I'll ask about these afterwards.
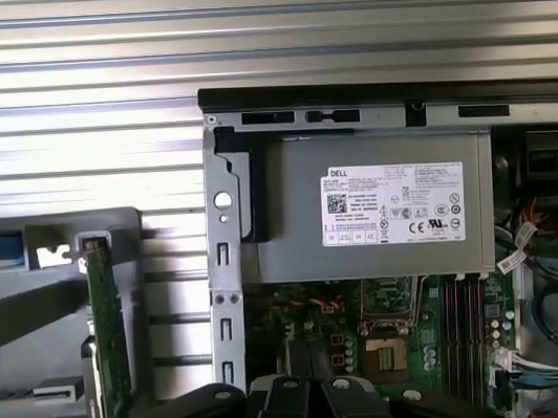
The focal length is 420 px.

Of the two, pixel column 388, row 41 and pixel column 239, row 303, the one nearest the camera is pixel column 239, row 303.
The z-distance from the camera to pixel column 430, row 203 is 223 millimetres.
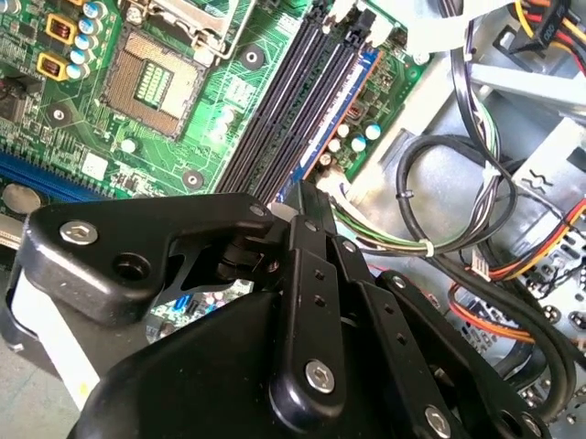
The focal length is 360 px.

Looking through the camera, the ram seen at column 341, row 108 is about 166 millimetres away.
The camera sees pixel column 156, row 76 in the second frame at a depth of 183 millimetres.
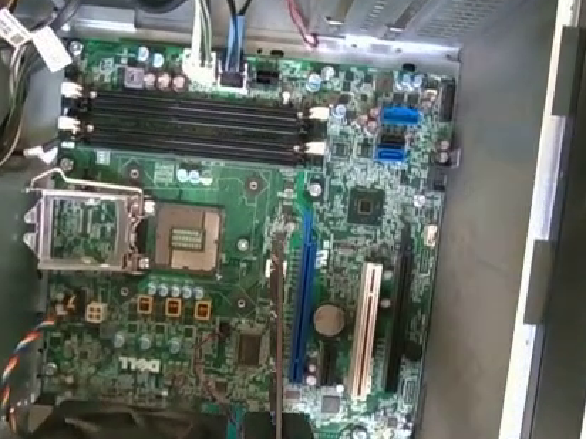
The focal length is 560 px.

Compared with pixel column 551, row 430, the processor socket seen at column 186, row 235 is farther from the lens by 140 millimetres.
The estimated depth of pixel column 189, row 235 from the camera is 352 millimetres.
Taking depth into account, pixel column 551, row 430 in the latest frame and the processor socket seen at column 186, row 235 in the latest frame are 225 millimetres apart.
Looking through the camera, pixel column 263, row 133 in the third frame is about 351 millimetres away.
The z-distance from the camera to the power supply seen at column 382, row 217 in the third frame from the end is 222 millimetres.
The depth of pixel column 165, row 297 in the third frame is 351 millimetres.
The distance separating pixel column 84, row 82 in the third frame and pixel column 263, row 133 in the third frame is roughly 116 millimetres.
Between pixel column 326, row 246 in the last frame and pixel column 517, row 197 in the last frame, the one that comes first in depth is pixel column 517, row 197 in the last frame.
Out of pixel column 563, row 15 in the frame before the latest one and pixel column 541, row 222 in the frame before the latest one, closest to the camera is pixel column 563, row 15 in the frame before the latest one.
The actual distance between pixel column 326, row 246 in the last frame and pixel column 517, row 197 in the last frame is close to 122 millimetres.
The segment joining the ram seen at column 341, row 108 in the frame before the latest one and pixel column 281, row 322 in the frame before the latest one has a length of 119 millimetres.
